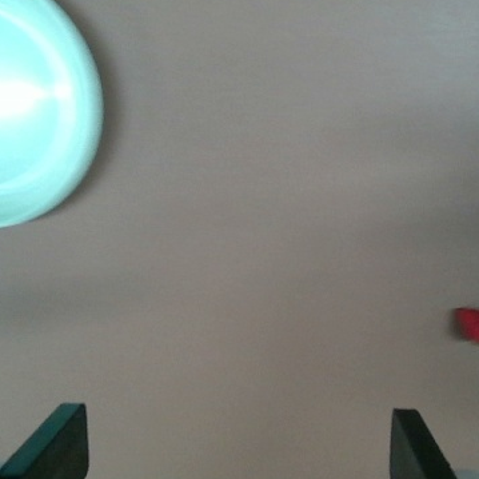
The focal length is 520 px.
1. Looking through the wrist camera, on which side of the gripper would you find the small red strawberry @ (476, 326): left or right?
Right.
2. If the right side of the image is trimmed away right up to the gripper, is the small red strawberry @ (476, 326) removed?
Yes.
